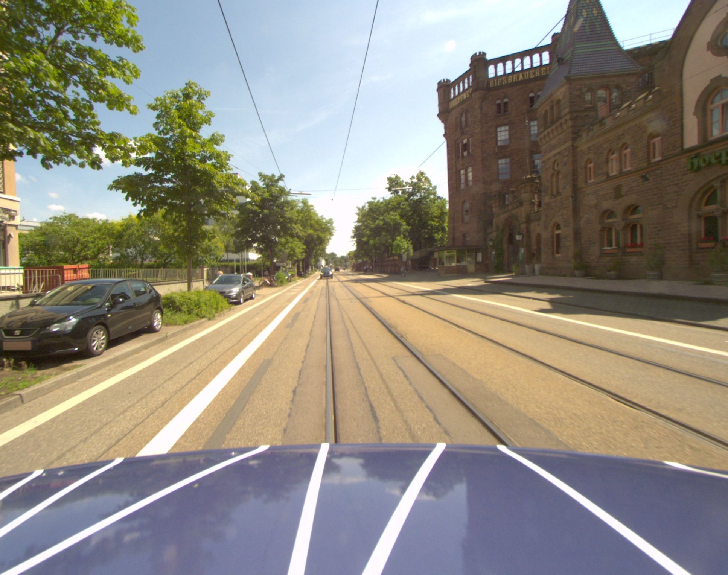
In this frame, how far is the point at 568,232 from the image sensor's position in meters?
22.3

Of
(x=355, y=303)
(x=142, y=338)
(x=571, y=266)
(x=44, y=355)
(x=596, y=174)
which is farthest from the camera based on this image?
(x=571, y=266)

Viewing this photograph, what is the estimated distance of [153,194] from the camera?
10.6m

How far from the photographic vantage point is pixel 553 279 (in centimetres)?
2198

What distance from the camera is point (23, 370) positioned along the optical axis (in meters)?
5.56

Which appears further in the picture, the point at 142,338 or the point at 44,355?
the point at 142,338

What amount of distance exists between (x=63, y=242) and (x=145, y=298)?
102 ft

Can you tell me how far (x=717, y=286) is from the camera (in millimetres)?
13865

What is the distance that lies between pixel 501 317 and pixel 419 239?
61.8m

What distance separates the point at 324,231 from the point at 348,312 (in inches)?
1946

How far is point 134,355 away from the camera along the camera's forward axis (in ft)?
21.9

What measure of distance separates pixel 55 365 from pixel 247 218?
2535cm

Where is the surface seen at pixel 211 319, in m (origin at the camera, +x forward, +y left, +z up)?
(11.31, 5.32, -1.09)

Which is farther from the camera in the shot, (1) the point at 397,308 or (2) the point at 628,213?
(2) the point at 628,213

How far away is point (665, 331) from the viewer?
28.5 ft

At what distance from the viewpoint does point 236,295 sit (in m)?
15.3

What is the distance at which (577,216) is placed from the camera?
71.0 feet

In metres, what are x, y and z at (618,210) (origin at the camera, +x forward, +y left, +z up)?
(19.08, -12.79, 3.98)

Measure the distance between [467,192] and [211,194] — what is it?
33.9 meters

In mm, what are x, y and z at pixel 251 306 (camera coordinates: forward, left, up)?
(15729, 5452, -903)

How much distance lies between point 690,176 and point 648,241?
3.35m

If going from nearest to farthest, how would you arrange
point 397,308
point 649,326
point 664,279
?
point 649,326 < point 397,308 < point 664,279

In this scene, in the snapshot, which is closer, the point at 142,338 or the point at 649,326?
the point at 142,338
